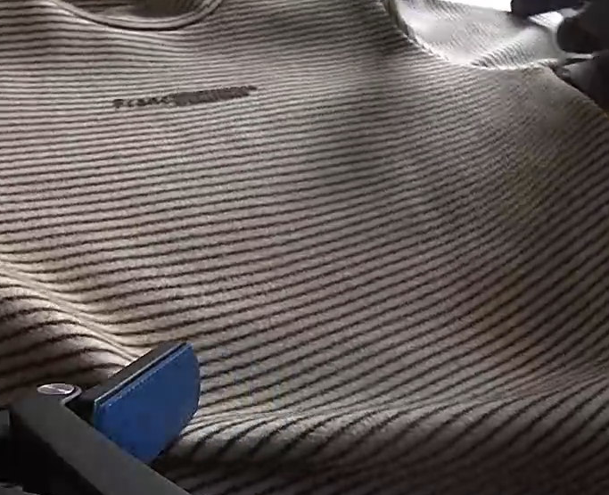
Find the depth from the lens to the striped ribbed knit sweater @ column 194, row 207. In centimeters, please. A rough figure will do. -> 21 cm
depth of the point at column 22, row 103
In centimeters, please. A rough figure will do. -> 23 cm
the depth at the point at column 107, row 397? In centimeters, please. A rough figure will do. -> 11 cm
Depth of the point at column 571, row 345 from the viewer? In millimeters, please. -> 181 mm
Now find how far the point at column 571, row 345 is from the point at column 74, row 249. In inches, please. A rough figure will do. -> 6 in
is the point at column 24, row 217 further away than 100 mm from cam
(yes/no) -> yes
